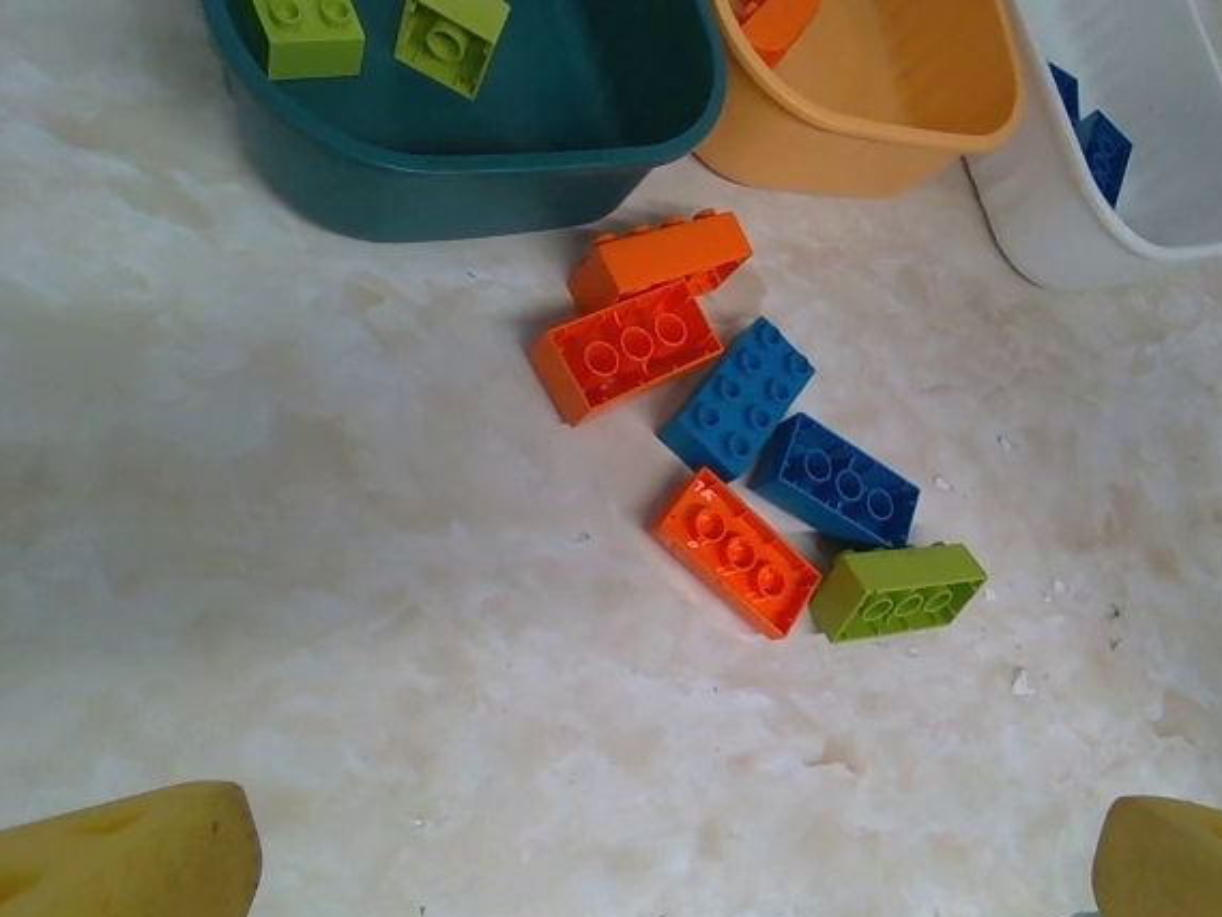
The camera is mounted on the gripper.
longest dimension the square lime brick seen at column 911, row 589
a) 0.412 meters b) 0.069 meters c) 0.228 meters d) 0.126 meters
b
I'd like the distance from the camera to the square lime brick seen at column 911, row 589.
a) 0.558 meters b) 0.319 meters c) 1.702 meters d) 0.974 meters
b
distance the orange plastic tub seen at column 892, row 86 and the white plastic tub seen at column 1193, row 198
a) 0.200 meters b) 0.096 meters
a
